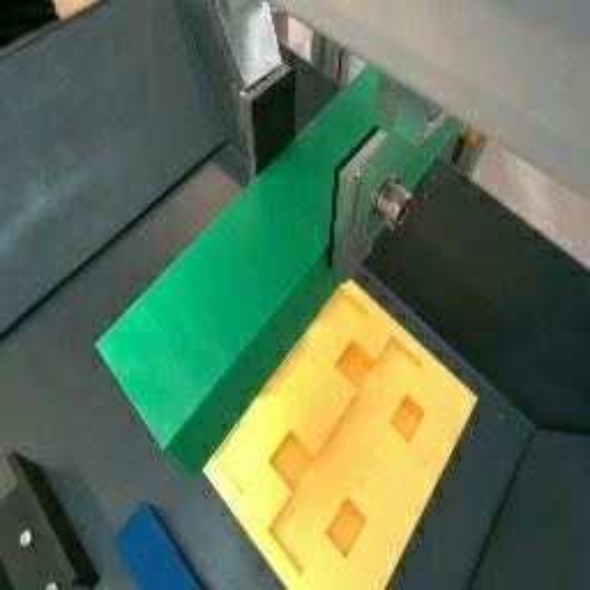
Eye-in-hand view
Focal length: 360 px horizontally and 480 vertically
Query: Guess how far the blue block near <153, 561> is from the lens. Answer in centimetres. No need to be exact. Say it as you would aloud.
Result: thirty-three centimetres
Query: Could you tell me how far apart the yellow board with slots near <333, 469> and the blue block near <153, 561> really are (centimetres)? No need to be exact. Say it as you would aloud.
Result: eighteen centimetres
